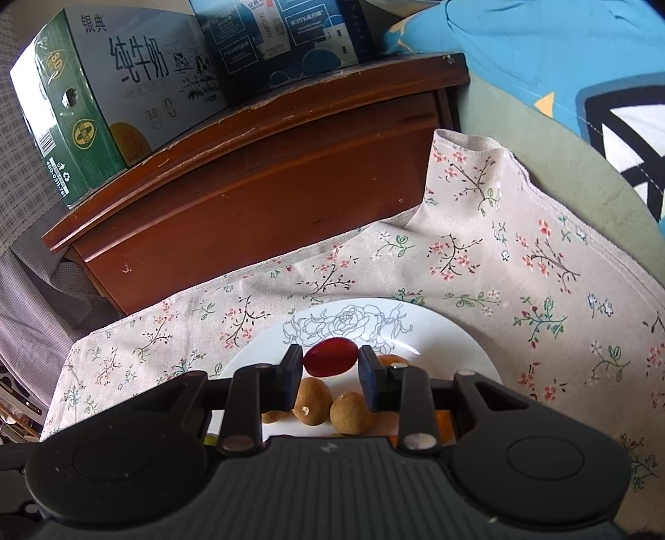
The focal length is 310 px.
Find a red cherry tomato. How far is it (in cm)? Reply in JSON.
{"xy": [331, 357], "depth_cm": 13.6}
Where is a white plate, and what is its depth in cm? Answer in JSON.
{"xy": [410, 330], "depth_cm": 20.9}
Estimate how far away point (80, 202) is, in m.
0.242
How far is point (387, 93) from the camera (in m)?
0.214
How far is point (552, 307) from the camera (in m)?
0.177
